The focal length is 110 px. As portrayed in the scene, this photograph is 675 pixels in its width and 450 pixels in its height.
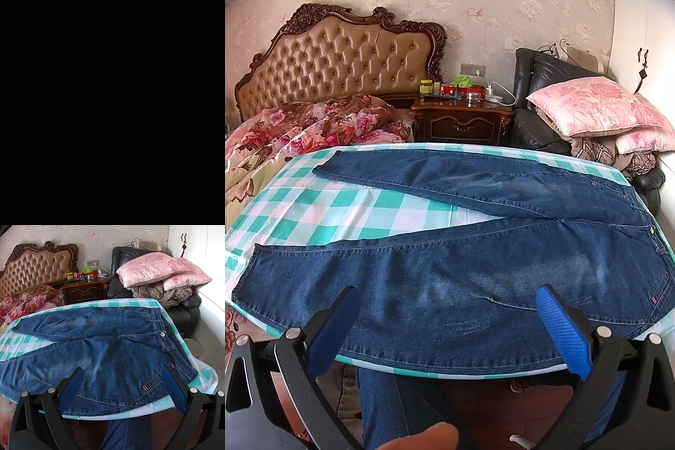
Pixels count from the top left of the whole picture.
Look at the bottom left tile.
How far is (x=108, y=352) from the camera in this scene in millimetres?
315

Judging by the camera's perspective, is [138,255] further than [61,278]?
No

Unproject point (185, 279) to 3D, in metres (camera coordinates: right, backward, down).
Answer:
(0.573, -0.624, -0.479)

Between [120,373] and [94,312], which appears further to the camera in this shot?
[94,312]

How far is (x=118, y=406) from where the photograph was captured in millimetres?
206

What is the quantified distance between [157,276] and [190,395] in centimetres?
81.4

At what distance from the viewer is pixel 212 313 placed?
61.4 centimetres

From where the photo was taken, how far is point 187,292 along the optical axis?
0.69m

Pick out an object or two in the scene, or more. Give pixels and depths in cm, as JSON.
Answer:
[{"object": "waist button", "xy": [162, 334], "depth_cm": 34.0}]

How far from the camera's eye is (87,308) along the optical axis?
0.54 meters

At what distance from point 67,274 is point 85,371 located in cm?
142.1

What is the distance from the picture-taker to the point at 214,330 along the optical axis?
1.989 feet

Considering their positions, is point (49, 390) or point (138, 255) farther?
point (138, 255)

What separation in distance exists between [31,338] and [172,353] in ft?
2.01

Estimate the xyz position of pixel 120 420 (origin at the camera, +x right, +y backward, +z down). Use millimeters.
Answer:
(16, -240, 240)

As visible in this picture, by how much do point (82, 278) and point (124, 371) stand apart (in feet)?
4.22

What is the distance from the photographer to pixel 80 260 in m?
1.19

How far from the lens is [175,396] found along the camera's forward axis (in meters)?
0.07
